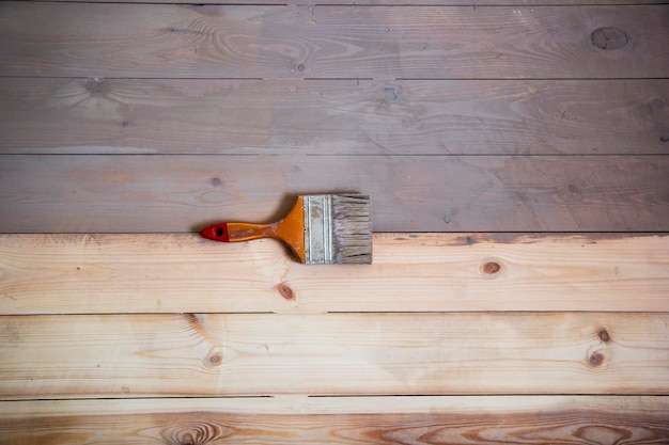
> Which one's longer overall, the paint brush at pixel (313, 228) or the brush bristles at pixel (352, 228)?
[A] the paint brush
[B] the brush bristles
A
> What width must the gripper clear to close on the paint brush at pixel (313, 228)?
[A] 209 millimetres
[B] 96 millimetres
B
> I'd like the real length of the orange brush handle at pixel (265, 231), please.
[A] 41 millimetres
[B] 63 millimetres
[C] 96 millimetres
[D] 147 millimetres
D
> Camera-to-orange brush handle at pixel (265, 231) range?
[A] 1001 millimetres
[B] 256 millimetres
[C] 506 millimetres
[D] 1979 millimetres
A
